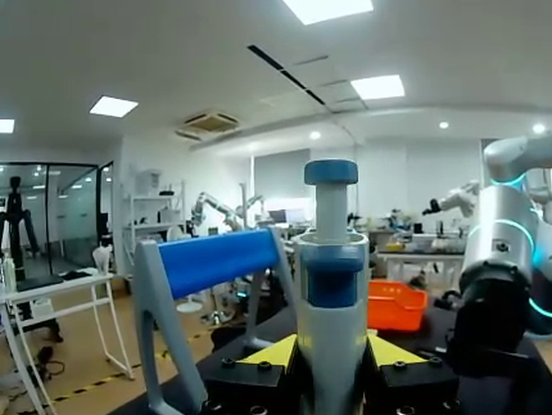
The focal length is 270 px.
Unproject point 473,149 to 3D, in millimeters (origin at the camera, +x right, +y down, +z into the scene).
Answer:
(3749, -1256, 4235)

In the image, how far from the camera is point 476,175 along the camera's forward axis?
420.3 cm

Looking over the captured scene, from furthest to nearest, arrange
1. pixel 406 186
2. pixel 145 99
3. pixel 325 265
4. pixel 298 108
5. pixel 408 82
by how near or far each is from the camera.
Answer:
1. pixel 406 186
2. pixel 298 108
3. pixel 145 99
4. pixel 408 82
5. pixel 325 265

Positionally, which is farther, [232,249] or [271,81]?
[271,81]

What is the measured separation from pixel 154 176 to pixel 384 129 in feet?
13.631

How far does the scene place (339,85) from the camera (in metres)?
3.135

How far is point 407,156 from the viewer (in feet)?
16.177

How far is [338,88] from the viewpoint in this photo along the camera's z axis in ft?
10.530

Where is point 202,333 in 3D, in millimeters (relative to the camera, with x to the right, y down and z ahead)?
(-732, 1133, 2289)

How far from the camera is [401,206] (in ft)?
16.371

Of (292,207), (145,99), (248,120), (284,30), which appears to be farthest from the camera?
(292,207)

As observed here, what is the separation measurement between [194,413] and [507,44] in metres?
3.133

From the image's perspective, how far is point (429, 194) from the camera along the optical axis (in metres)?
4.693

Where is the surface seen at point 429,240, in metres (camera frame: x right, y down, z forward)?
(1.219, 0.254, 1.924)

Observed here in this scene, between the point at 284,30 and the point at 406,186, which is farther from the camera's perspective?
the point at 406,186

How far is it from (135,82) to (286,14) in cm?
189.6

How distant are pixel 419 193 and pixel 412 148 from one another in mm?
929

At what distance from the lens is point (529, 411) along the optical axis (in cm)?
17.1

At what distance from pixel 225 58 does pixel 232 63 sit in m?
0.127

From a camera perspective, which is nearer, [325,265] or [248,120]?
[325,265]

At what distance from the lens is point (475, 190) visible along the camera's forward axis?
7.446 ft

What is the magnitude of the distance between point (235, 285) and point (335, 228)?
11.127ft

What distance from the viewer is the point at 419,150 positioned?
15.748ft
